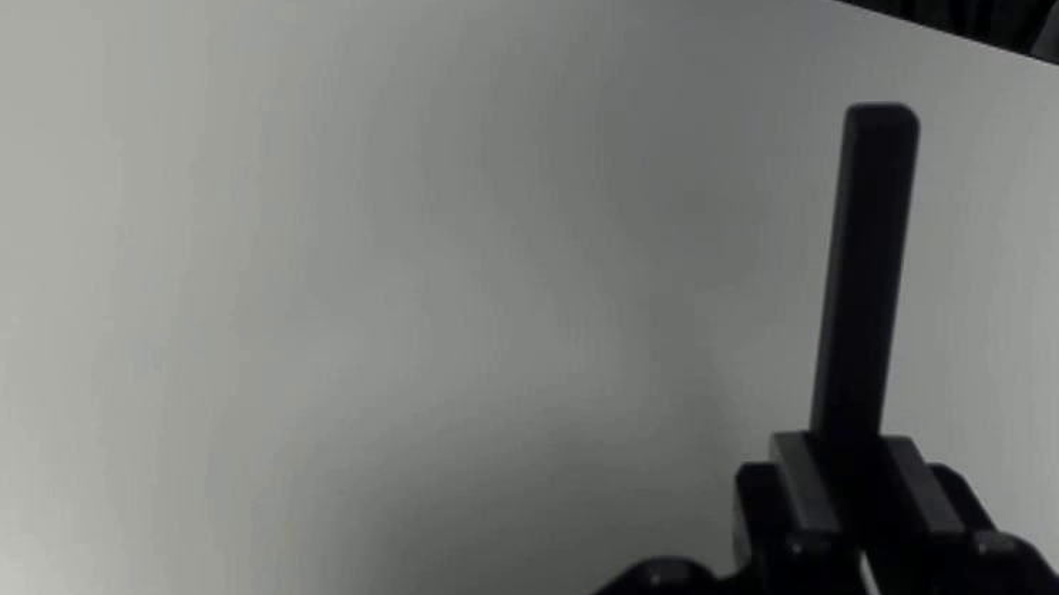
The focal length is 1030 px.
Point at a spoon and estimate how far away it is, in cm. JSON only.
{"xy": [867, 268], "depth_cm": 15.8}
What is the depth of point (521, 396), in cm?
33.2
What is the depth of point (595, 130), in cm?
35.3
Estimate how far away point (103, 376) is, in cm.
37.3
